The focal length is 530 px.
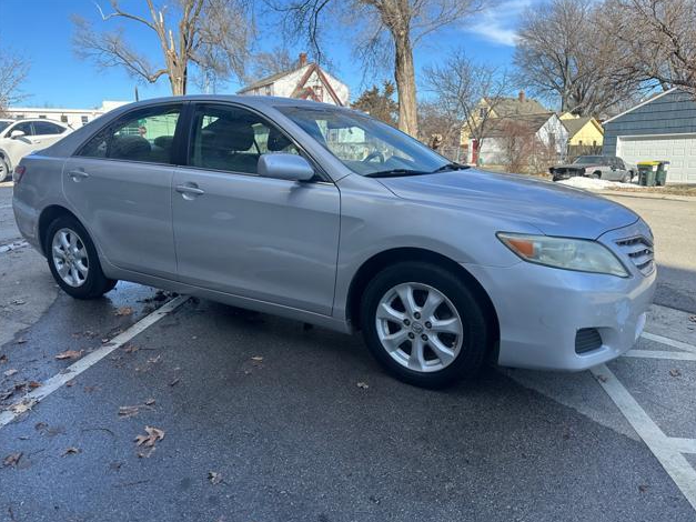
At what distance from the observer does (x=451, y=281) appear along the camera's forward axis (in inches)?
112

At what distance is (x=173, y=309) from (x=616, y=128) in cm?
2946

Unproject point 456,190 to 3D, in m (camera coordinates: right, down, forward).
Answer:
(0.63, -0.41, 3.07)

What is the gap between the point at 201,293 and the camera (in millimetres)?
3839

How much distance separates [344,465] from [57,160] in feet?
12.1

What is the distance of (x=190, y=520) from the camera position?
2089 millimetres

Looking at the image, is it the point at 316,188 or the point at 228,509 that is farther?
the point at 316,188

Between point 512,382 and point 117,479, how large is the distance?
7.39 feet

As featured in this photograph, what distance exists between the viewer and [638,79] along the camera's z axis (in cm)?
2019

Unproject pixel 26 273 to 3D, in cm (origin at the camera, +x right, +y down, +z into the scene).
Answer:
(-342, 14, 568)

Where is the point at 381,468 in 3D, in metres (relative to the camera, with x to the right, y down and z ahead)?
(0.15, 0.95, 2.43)

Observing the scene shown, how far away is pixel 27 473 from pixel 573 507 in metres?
2.36

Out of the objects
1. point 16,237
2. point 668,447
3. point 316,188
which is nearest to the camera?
point 668,447

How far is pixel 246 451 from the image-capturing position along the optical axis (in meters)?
2.54

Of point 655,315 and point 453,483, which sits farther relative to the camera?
point 655,315

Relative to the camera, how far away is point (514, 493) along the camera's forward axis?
2272 mm

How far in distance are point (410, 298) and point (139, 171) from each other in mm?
2301

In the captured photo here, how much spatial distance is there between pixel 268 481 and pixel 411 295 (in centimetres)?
124

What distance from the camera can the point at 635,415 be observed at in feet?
9.63

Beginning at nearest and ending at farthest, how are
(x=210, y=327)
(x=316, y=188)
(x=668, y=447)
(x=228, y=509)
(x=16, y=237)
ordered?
(x=228, y=509) → (x=668, y=447) → (x=316, y=188) → (x=210, y=327) → (x=16, y=237)

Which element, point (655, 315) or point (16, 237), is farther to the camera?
point (16, 237)

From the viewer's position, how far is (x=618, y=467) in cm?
246

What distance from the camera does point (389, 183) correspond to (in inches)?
123
